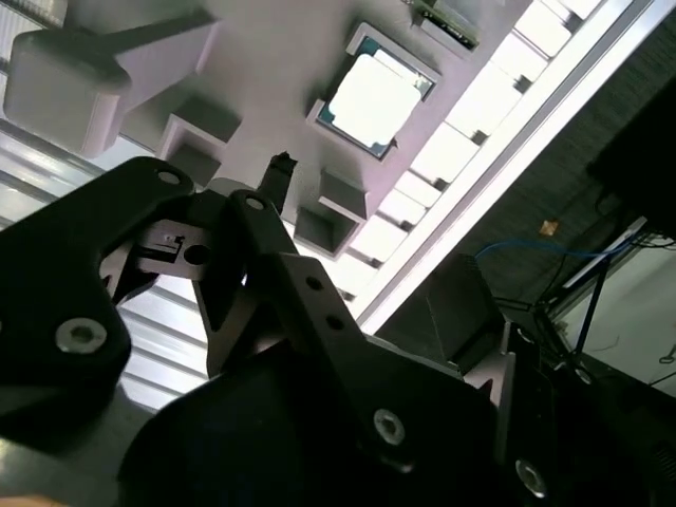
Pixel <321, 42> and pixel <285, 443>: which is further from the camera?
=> Pixel <321, 42> is the farther one.
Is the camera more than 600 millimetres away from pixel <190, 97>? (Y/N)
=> N.
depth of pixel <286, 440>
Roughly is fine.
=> Its depth is about 63 millimetres.
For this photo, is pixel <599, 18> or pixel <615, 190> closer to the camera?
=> That would be pixel <599, 18>.
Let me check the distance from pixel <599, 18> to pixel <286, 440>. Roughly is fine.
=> Estimated: 282 millimetres.
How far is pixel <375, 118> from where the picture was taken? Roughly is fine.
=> About 246 millimetres.
